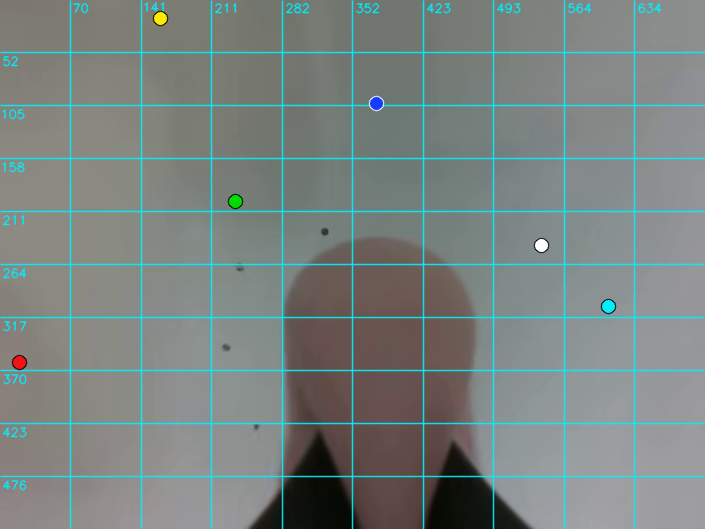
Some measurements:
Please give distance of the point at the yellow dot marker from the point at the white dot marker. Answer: 158 mm.
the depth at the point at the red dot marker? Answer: 254 mm.
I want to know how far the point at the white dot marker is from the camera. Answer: 253 mm.
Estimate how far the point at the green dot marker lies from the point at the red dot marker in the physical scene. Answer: 102 mm.
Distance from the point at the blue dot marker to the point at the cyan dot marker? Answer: 118 mm.
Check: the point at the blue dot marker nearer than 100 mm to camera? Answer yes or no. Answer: No.
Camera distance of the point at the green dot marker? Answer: 244 mm.
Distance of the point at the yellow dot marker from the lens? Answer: 231 mm.
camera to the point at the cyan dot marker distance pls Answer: 260 mm.
